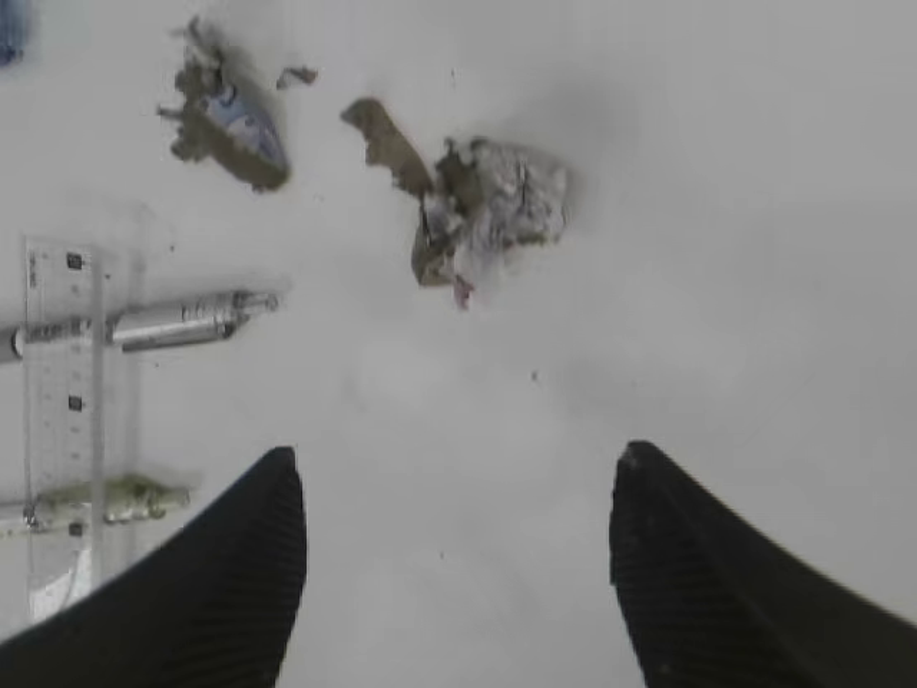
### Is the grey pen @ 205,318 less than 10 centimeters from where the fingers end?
No

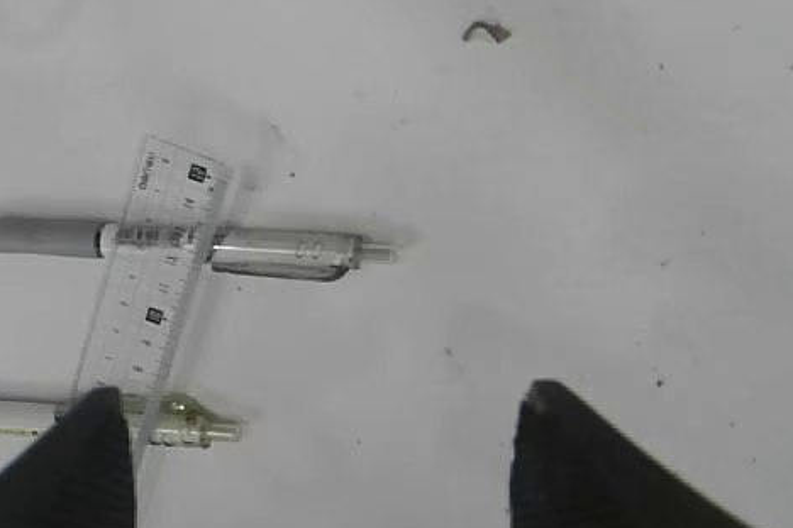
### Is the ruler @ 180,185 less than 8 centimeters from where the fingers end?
No

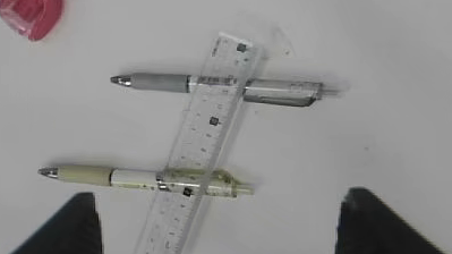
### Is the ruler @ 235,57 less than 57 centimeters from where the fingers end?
Yes

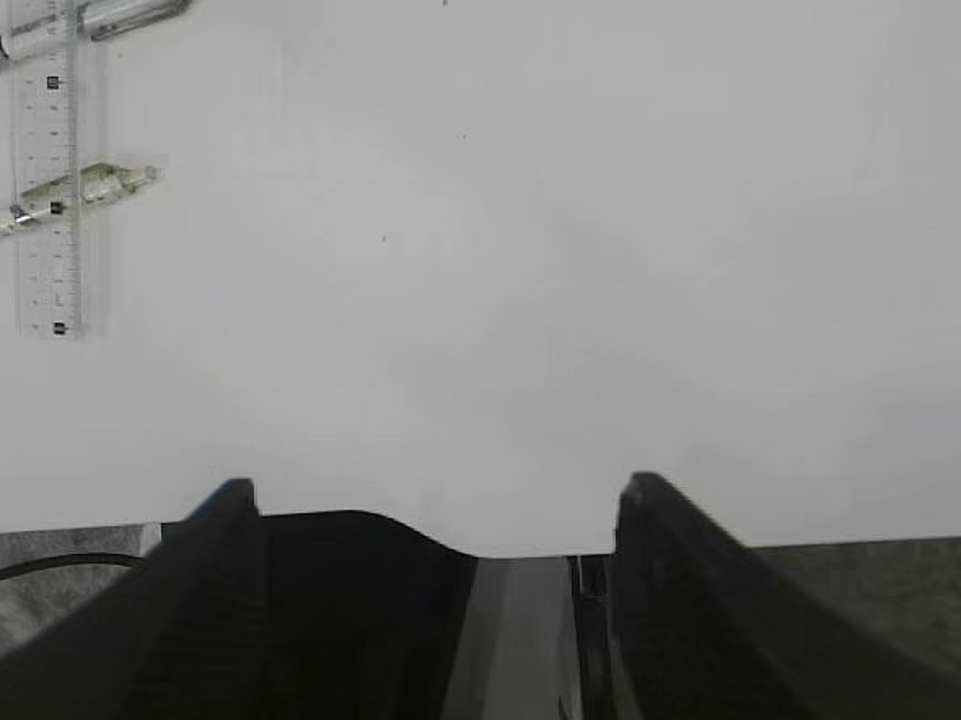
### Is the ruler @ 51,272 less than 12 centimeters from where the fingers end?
No

